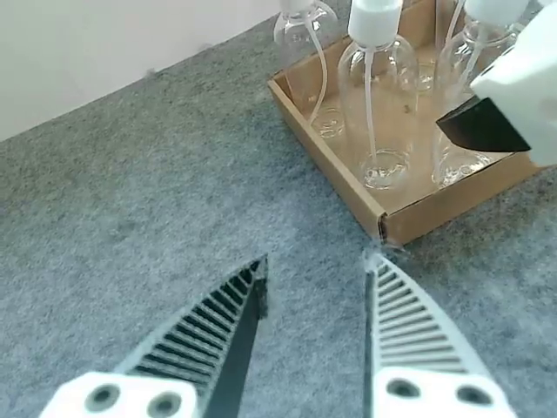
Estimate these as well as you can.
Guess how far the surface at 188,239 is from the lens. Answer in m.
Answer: 0.283 metres
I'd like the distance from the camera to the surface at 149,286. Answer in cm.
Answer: 26.8 centimetres
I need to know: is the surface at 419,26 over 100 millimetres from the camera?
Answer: Yes
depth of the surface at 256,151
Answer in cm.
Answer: 31.5 centimetres
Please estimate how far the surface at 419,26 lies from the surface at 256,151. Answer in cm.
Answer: 16.1 centimetres
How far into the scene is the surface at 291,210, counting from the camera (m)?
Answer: 0.272 metres
